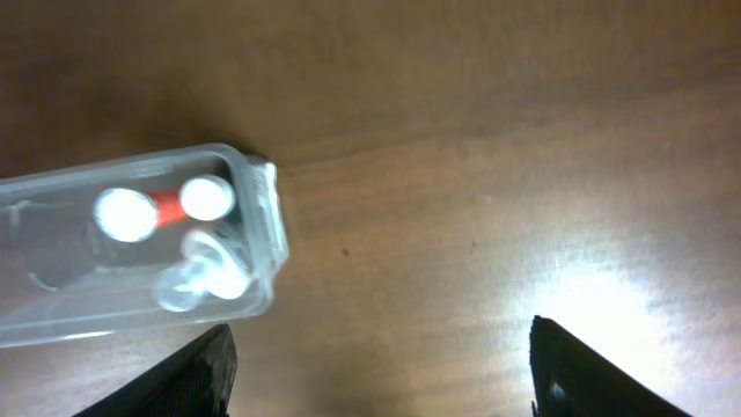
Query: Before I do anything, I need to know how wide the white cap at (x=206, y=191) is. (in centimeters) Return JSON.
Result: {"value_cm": 3.7}
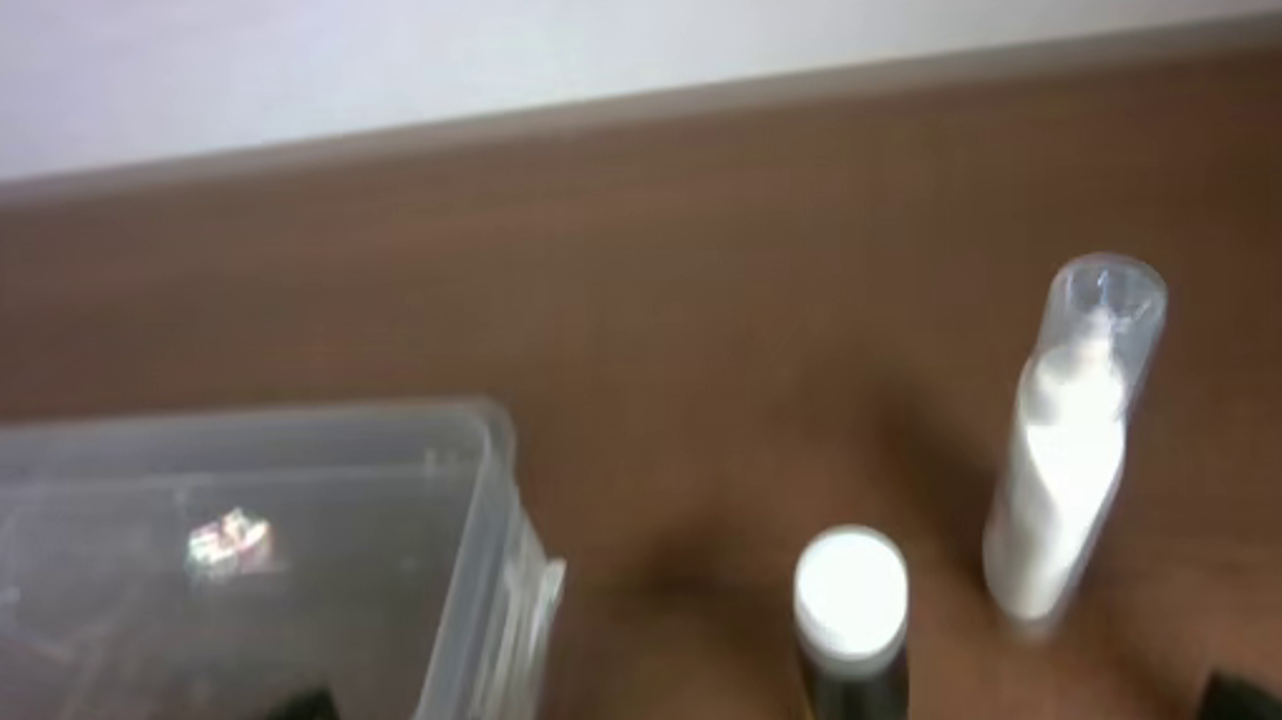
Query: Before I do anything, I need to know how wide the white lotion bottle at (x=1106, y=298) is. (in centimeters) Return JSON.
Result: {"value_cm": 3.3}
